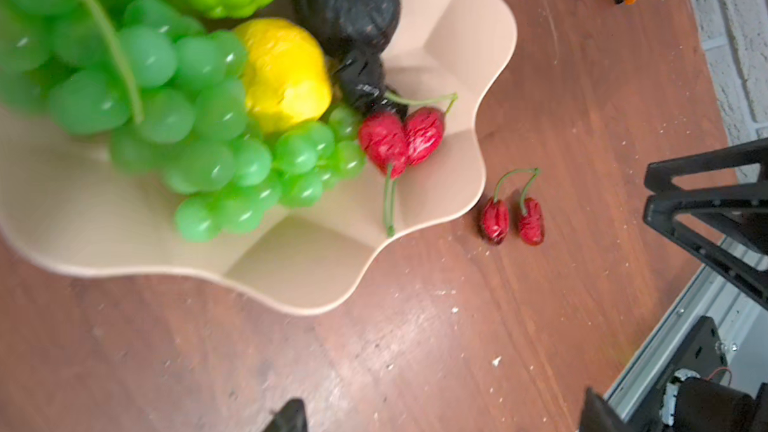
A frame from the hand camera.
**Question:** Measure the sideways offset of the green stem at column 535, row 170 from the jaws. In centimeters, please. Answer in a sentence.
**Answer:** The lateral move that lines the hand up with the green stem at column 535, row 170 is 7.8 cm to the right.

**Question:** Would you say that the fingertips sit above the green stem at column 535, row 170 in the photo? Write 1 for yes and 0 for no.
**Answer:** 0.

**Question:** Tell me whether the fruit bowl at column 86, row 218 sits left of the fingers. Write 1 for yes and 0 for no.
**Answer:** 1

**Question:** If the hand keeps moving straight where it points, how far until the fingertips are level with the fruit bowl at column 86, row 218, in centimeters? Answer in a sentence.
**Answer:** Along the tool axis, the fruit bowl at column 86, row 218 sits beyond the tool tip by 7.7 cm.

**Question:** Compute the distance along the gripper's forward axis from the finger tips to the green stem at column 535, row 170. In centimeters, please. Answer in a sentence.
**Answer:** In the pointing direction, the distance still to close between the jaws and the green stem at column 535, row 170 is 25.8 cm.

